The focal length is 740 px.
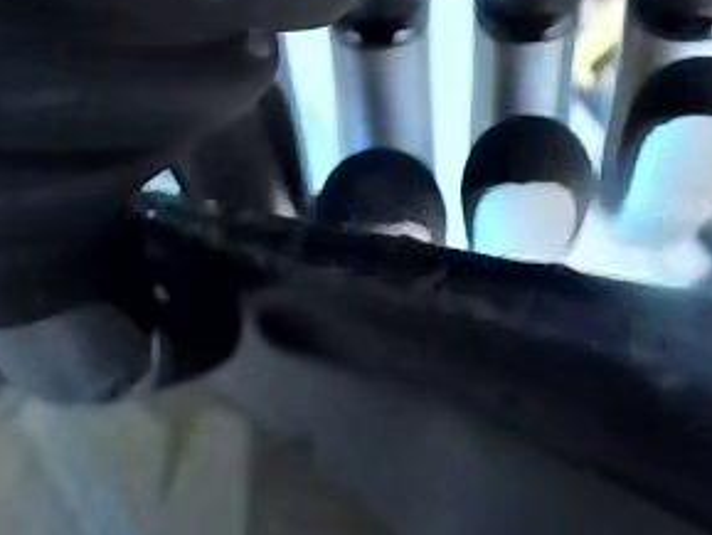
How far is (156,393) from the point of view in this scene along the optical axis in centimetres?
11.1

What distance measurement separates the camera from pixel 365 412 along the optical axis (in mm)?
88

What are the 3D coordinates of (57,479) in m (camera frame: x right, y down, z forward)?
(-0.055, 0.040, 0.144)

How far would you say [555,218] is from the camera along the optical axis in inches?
4.78

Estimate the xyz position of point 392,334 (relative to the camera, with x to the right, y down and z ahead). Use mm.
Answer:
(4, 7, 80)

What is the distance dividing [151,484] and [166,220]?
0.046 meters

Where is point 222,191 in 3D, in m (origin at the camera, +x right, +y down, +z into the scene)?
(-0.020, -0.011, 0.114)

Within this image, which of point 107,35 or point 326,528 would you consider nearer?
point 107,35

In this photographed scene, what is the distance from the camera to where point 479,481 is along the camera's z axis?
0.264ft

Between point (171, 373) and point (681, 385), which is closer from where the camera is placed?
point (681, 385)

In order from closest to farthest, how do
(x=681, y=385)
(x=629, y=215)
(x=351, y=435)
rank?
1. (x=681, y=385)
2. (x=351, y=435)
3. (x=629, y=215)

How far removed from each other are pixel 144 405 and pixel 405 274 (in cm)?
5.9

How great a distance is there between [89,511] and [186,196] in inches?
2.46

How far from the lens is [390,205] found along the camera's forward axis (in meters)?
0.116

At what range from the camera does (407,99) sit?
11.7 cm

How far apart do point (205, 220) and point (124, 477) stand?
54 millimetres

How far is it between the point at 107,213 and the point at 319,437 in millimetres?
38

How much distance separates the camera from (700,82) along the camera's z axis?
10.5cm

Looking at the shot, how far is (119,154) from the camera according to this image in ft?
0.218

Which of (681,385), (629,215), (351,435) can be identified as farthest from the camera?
(629,215)

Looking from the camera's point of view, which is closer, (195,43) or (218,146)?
(195,43)

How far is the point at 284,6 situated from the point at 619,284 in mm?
39

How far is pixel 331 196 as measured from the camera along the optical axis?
0.385 ft
